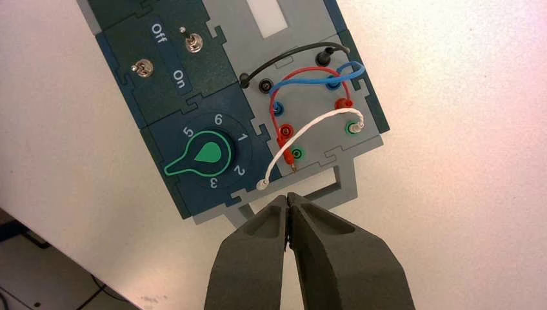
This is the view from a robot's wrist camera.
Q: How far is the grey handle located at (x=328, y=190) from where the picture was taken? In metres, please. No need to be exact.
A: 0.27
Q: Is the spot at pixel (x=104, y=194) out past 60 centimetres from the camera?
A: No.
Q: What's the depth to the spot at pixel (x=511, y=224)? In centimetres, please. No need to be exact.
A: 27
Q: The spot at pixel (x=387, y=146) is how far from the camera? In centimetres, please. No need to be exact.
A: 27
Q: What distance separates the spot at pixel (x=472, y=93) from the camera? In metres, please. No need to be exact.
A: 0.26
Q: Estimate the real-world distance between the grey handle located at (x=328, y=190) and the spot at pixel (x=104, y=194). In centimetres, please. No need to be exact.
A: 26
